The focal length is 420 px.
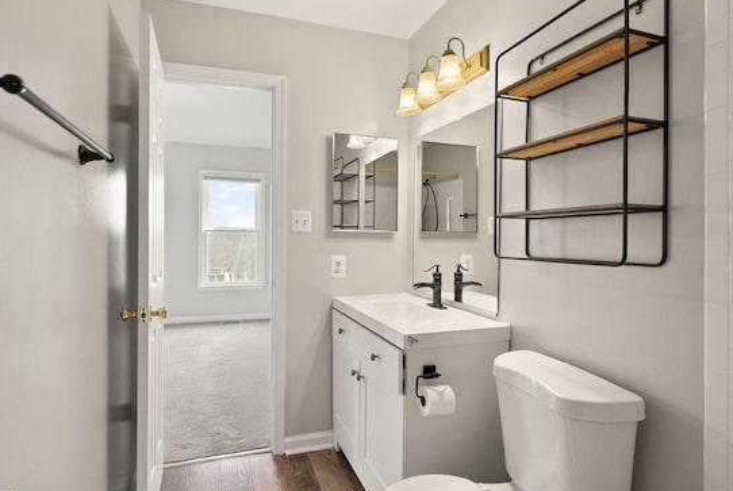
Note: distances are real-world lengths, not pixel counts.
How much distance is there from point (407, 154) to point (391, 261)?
67cm

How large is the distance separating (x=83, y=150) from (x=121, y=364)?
0.95m

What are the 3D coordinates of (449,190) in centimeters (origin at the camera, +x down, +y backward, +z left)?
(-29, -217, -43)

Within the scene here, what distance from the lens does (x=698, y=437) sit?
1.08 m

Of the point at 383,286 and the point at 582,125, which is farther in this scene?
the point at 383,286

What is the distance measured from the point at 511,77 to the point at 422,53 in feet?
2.88

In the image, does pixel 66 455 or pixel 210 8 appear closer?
pixel 66 455

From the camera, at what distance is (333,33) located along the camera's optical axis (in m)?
2.41

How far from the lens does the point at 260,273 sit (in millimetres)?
5879

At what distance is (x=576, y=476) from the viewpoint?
3.72 feet

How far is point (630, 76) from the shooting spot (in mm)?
1227

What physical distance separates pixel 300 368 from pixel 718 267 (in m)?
1.94

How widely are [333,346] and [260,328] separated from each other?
10.5ft

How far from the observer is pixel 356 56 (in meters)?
2.46

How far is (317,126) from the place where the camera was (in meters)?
2.38

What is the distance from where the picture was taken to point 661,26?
1.14m

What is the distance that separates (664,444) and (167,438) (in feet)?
8.07

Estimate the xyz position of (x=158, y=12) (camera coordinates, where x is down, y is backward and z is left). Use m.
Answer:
(-1.21, -2.11, 1.08)

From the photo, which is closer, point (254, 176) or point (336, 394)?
point (336, 394)

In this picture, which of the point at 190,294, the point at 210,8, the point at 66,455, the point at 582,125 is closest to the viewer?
the point at 66,455

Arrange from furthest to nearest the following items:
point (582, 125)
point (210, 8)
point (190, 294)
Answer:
point (190, 294), point (210, 8), point (582, 125)

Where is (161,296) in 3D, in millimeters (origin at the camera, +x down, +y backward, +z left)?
(237, -1921, 952)

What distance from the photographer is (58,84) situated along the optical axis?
104cm
